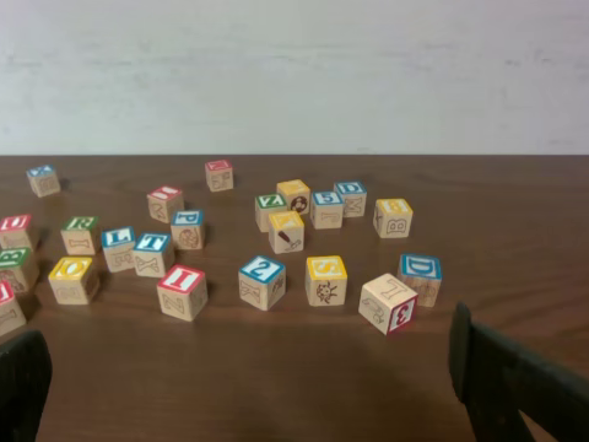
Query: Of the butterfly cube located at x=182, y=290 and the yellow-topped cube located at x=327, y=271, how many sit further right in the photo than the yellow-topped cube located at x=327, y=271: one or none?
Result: none
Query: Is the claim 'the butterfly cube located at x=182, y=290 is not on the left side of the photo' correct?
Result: no
